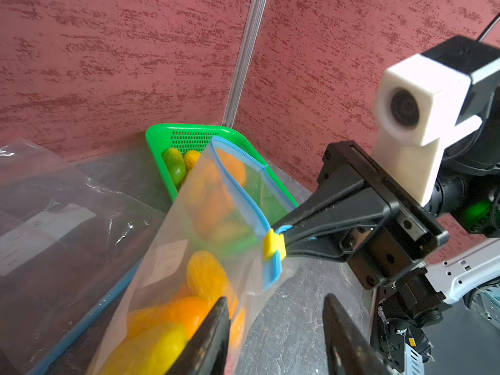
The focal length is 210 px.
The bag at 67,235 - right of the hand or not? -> No
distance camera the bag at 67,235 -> Around 36.1 centimeters
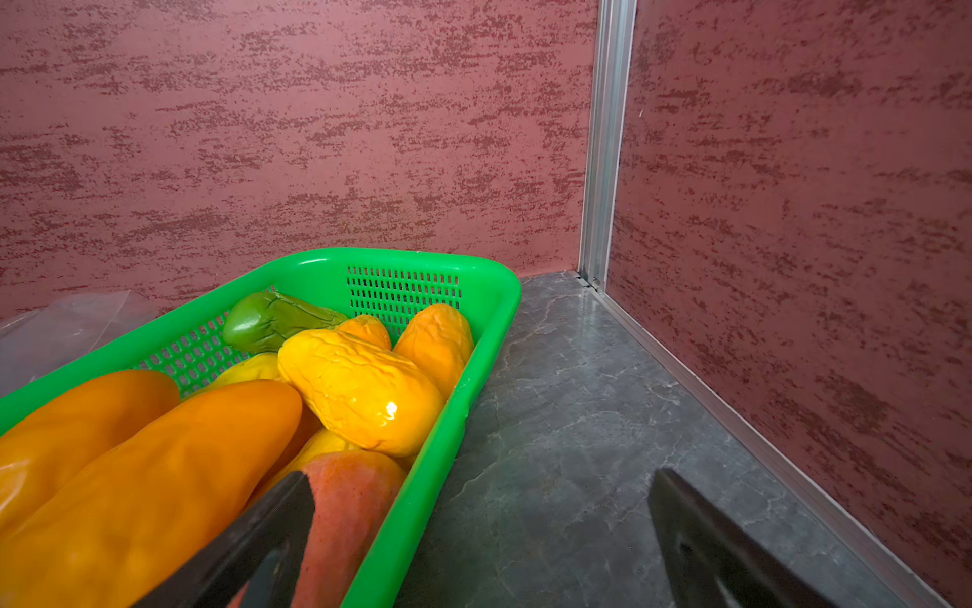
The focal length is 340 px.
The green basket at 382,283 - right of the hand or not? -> No
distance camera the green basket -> Around 36.3 centimeters
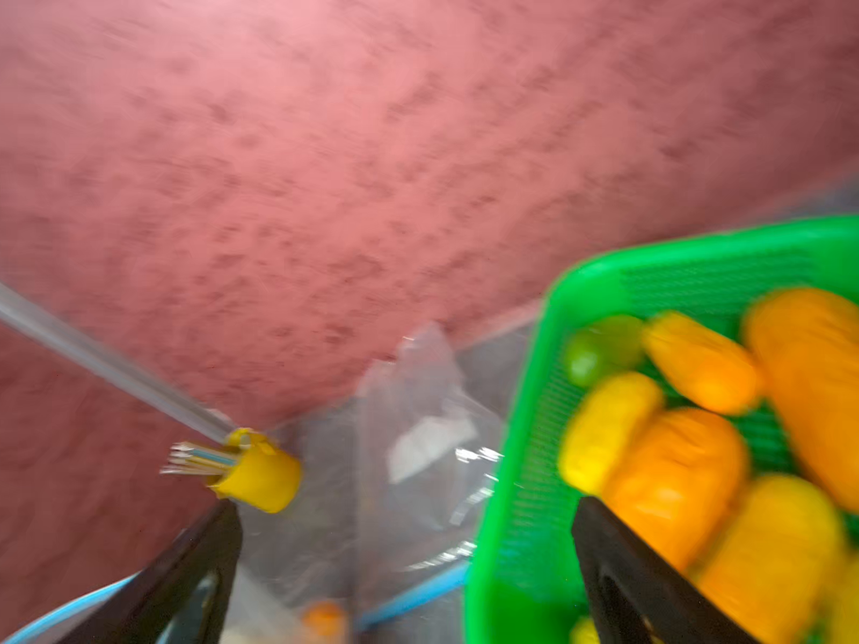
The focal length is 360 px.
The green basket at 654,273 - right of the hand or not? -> Yes
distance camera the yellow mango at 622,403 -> Around 32.1 centimeters
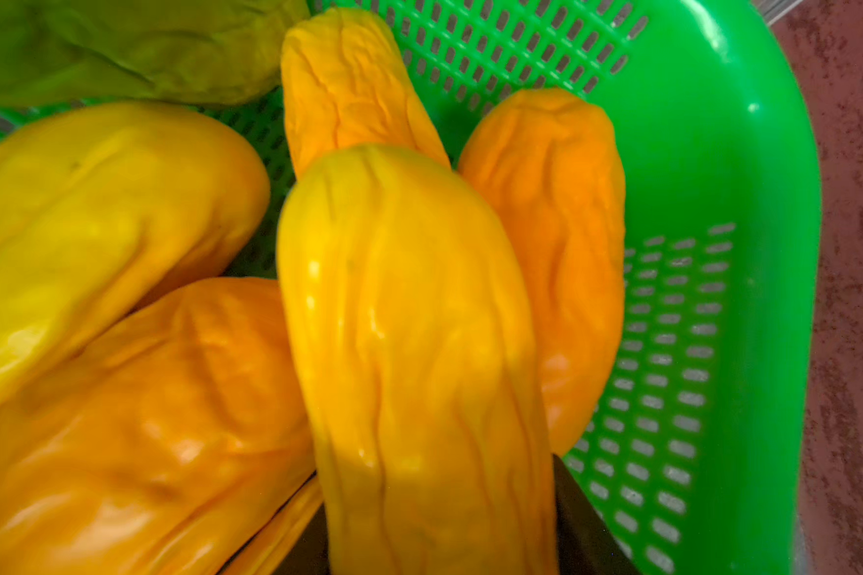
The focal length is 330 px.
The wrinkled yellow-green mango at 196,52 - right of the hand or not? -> No
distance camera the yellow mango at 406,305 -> Around 6.3 centimeters
